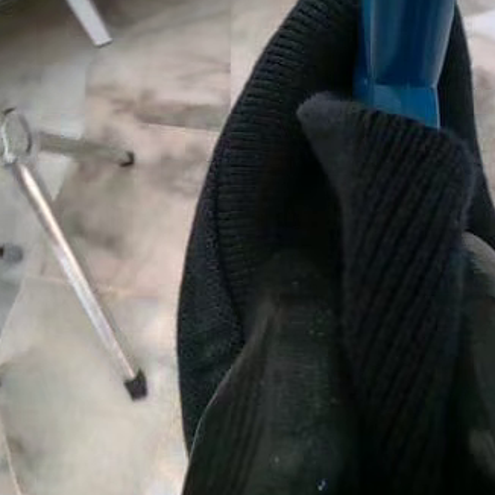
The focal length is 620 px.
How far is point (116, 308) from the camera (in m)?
0.90
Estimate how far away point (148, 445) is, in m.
0.78
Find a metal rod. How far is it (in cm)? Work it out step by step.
Location: (26, 178)
Edge pixels: (17, 162), (144, 396)
Size in pixels = sqrt((144 - 17)^2 + (396 - 162)^2) = 266 px
Physical size: about 33.6 cm
Distance = focal length * physical size / size in pixels = 620 * 33.6 / 266 = 78.3 cm
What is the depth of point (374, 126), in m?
0.06
